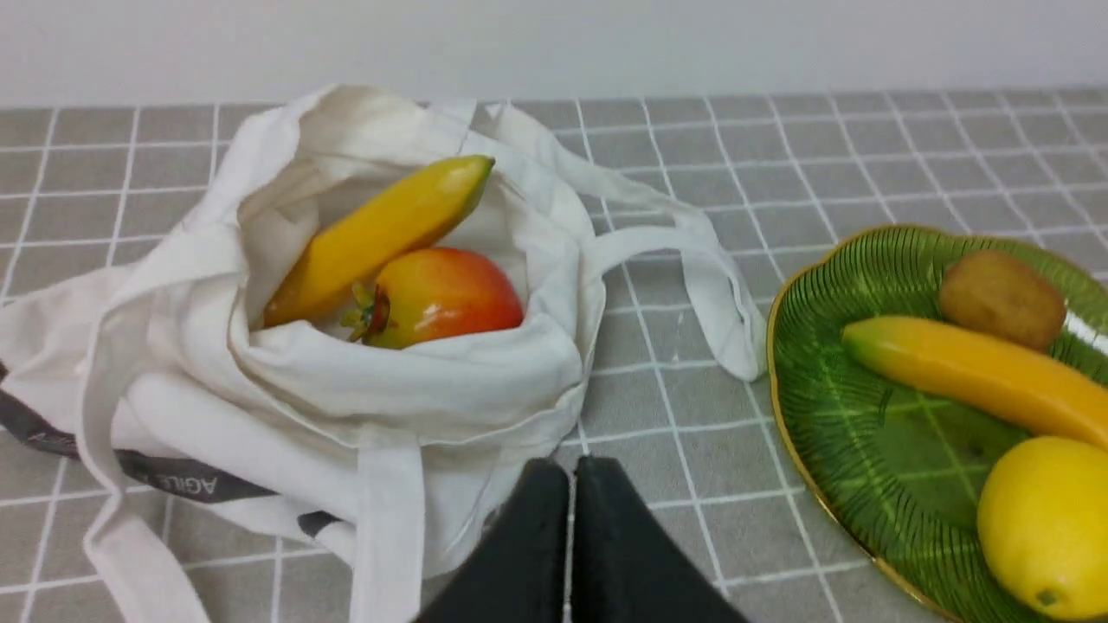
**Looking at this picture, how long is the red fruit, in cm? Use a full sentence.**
The longest side of the red fruit is approximately 6.9 cm.

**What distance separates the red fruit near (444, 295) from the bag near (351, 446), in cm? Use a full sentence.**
The bag near (351, 446) lies at a distance from the red fruit near (444, 295) of about 7.8 cm.

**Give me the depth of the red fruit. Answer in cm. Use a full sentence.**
In camera coordinates, the red fruit has a depth of 35.0 cm.

